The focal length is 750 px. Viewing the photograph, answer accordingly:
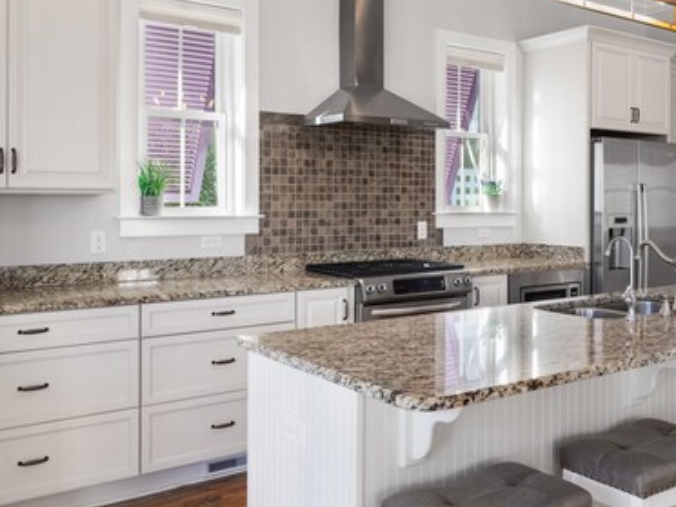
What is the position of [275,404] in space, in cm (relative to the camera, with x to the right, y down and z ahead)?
(-17, 43, 221)

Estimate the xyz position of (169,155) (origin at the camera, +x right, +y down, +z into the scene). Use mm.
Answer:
(-882, -525, 4107)

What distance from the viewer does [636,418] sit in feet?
7.81

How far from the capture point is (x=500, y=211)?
5201 millimetres

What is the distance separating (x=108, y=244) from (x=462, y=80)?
8.70 feet

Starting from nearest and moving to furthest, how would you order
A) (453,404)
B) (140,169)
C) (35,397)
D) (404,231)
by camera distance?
(453,404)
(35,397)
(140,169)
(404,231)

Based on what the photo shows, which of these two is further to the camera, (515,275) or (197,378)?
(515,275)

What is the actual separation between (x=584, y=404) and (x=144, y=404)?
194 centimetres

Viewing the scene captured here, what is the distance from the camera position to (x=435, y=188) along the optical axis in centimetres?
487

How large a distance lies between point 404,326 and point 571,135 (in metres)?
3.00

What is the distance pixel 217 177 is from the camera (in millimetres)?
4217

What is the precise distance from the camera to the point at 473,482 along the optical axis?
189 cm

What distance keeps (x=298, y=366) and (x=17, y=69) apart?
2049 mm

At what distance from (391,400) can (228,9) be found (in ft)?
9.98

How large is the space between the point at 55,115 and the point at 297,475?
2025 millimetres

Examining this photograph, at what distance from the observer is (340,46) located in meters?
4.44

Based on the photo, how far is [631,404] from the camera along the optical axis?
7.73 feet

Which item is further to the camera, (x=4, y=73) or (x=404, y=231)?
(x=404, y=231)

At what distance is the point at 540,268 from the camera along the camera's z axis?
177 inches

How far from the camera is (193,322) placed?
347 cm

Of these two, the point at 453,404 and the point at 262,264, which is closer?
the point at 453,404

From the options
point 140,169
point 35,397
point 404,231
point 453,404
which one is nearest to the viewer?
point 453,404

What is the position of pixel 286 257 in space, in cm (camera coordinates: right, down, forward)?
(-28, 2, 430)
